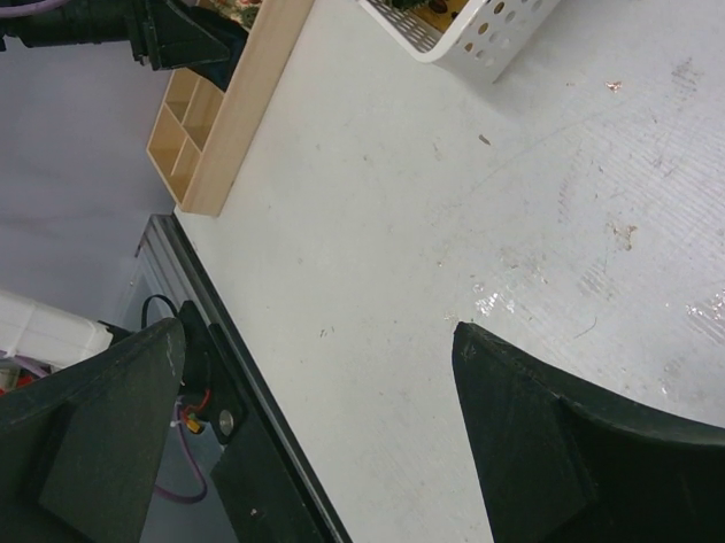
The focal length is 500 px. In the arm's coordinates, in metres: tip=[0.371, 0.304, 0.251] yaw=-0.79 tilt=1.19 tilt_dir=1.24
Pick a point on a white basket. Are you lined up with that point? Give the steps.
White basket: at (498, 21)
Where the gripper would land, going straight down: (602, 326)
Gap right in the image ≈ -0.033 m
Gap up in the image ≈ 0.196 m
Image right, in the arm's axes = (cos(yaw), sin(yaw)) = (cos(-0.79), sin(-0.79)) = (0.704, -0.710)
Image up, in the arm's axes = (-sin(yaw), cos(yaw)) = (0.710, 0.704)
Move = gap right · image right + gap up · image up = -0.033 · (0.704, -0.710) + 0.196 · (0.710, 0.704) = (0.116, 0.161) m
Goal = tip + move = (0.371, 0.304) + (0.116, 0.161) = (0.487, 0.465) m
Distance to move = √(0.116² + 0.161²) = 0.198 m
Lined up (within 0.02 m)? 0.198 ≥ 0.02, so no
